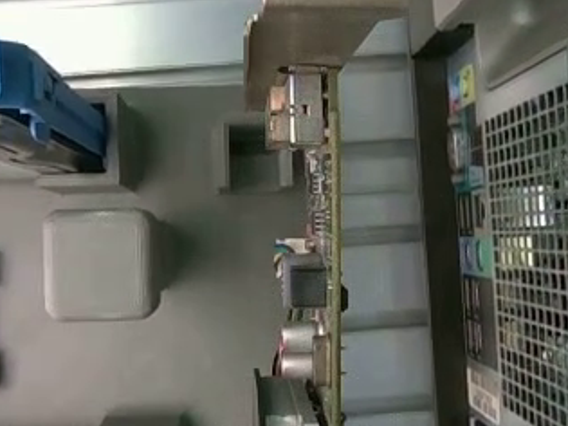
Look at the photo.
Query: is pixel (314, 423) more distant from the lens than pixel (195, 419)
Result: no
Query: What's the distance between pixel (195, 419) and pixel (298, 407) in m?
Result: The direct distance between pixel (195, 419) and pixel (298, 407) works out to 0.193 meters.
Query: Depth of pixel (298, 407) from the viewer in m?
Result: Pixel (298, 407) has a depth from the camera of 0.140 meters.
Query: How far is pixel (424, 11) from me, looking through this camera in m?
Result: Pixel (424, 11) appears at a camera distance of 0.296 meters.
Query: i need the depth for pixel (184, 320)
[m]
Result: Along the camera's viewing axis, pixel (184, 320) is 0.322 meters out.
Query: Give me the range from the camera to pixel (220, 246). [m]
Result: The estimated depth of pixel (220, 246) from the camera is 0.324 meters.
